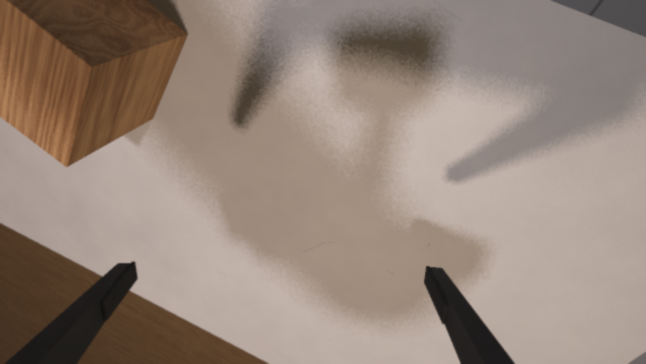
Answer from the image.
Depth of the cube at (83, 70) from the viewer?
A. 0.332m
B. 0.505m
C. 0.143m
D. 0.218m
C. 0.143m
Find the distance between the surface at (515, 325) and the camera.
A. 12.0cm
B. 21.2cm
B. 21.2cm
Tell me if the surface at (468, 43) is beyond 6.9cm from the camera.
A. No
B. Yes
B. Yes
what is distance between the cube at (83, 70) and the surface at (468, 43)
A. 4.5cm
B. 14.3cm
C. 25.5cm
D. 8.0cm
B. 14.3cm
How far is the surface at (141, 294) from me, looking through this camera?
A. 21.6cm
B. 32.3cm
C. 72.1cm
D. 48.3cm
B. 32.3cm
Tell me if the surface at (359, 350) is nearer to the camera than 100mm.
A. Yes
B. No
B. No
